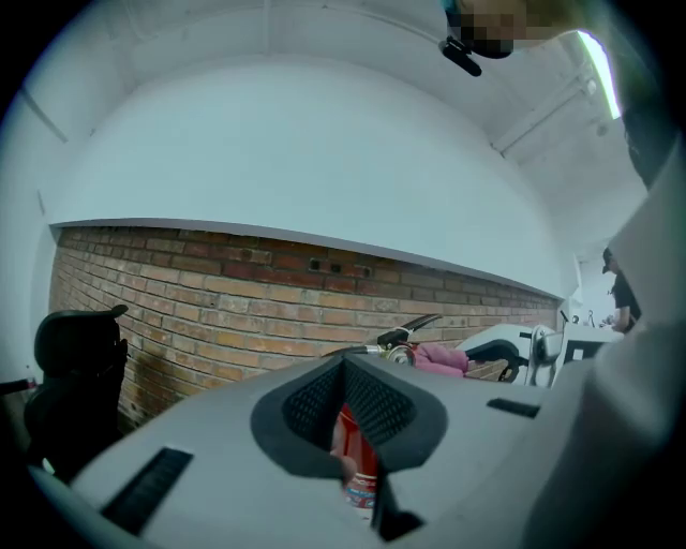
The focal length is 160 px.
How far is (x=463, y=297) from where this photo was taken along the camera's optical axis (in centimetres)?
70.2

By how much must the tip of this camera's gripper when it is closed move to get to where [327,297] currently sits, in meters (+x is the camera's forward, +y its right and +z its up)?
(0.453, -0.058, -0.027)

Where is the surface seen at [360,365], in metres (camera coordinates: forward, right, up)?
(0.091, 0.012, -0.055)

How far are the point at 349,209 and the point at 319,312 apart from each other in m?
0.353

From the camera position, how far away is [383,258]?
635 millimetres

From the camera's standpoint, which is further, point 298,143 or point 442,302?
point 442,302

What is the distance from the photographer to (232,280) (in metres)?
0.501

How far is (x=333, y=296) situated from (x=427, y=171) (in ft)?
2.186

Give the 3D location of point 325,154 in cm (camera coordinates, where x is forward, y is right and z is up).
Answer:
(48.1, -5.6, 41.3)

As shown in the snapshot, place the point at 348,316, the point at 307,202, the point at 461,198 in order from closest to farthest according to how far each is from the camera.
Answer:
1. the point at 307,202
2. the point at 348,316
3. the point at 461,198

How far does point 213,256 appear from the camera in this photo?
49.7cm

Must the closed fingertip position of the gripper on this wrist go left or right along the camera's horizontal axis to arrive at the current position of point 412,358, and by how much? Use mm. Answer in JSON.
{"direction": "right", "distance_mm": 75}

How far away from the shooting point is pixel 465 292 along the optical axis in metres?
0.711

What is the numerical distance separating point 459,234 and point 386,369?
70.5cm

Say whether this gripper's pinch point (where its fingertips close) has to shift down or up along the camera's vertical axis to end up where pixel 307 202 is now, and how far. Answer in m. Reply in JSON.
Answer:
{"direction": "up", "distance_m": 0.266}

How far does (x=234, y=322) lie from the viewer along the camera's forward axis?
0.479 m

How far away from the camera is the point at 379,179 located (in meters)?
0.514

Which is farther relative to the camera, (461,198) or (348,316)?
(461,198)

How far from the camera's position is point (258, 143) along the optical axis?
17.16 inches

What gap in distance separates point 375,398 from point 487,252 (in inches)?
34.21

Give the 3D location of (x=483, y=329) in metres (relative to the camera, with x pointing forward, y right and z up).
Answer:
(0.707, 0.797, -0.308)

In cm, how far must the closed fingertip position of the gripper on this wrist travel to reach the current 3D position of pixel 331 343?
46.8

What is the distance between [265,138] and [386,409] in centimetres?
73.0

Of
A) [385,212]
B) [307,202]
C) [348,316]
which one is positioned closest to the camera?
[307,202]

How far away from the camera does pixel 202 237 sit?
0.495m

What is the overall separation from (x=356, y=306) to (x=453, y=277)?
52.7 cm

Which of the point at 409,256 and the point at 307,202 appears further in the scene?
the point at 409,256
